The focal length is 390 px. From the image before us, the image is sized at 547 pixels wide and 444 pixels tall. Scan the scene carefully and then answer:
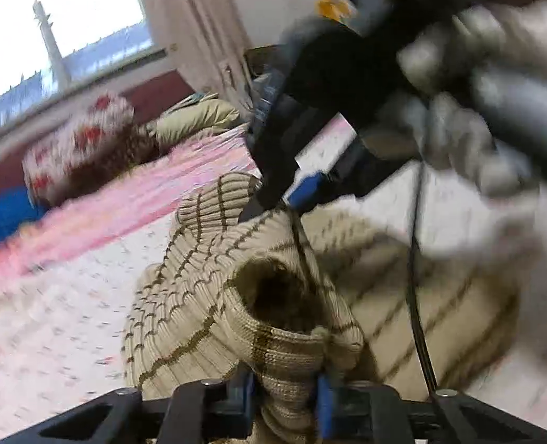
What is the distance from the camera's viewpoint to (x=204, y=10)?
6.648ft

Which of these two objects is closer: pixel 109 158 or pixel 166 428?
pixel 166 428

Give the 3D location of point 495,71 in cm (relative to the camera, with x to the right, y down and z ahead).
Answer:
(8.8, -6.4, 13.3)

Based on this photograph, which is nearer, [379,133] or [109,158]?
[379,133]

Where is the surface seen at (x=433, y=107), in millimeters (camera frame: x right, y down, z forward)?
(70, -52, 159)

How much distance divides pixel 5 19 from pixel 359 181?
281.3 cm

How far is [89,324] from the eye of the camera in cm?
39.1

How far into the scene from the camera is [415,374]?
19.5 centimetres

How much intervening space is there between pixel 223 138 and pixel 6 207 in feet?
4.386

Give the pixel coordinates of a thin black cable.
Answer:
(411,288)

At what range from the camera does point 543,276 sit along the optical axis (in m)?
0.244

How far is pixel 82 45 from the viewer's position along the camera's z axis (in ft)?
6.943

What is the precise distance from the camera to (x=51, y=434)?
0.067 m

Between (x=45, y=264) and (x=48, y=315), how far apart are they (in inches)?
10.42

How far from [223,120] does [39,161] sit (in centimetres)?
85.6

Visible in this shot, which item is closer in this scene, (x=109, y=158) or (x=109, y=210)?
(x=109, y=210)

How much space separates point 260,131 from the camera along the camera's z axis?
8.14 inches

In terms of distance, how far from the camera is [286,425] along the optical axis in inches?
4.92
